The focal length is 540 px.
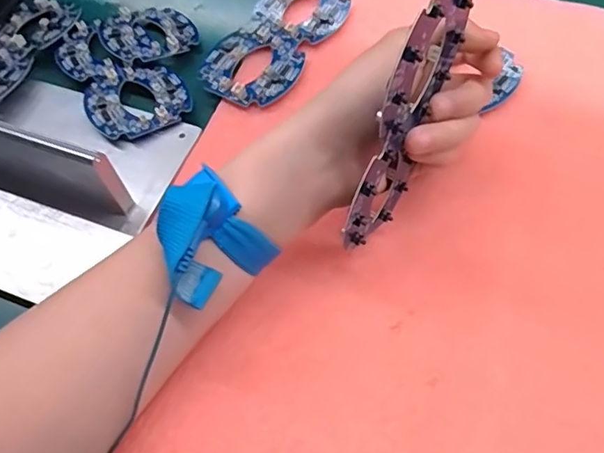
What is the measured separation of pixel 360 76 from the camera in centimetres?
23.7

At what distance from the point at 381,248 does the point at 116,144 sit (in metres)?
0.184

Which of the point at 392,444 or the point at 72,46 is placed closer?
the point at 392,444

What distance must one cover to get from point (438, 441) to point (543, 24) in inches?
12.16

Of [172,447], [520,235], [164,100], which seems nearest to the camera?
[172,447]

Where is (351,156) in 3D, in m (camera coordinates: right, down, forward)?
(0.023, -0.033, 0.252)

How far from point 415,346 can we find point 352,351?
1.28 inches

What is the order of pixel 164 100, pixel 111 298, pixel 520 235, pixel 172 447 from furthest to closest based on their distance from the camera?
pixel 164 100 > pixel 520 235 > pixel 172 447 > pixel 111 298

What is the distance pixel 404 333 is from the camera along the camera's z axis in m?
0.278

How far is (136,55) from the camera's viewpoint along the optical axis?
0.376 metres

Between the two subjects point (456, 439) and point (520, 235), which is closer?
point (456, 439)

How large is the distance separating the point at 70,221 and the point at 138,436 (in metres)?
0.136

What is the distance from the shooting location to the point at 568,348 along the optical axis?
0.270 meters

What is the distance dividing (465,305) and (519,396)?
0.050 meters

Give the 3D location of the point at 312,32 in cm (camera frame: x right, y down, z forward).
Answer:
(0.8, -13.8, 38.0)

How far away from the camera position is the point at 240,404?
0.265 meters

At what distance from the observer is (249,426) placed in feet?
0.853

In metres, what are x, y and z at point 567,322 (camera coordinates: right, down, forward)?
(0.138, 0.050, 0.276)

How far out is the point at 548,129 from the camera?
0.338m

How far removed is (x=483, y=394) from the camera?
260 millimetres

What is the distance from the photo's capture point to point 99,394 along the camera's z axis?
9.28 inches

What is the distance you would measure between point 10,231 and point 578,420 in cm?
32.2

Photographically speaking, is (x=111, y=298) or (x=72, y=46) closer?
(x=111, y=298)
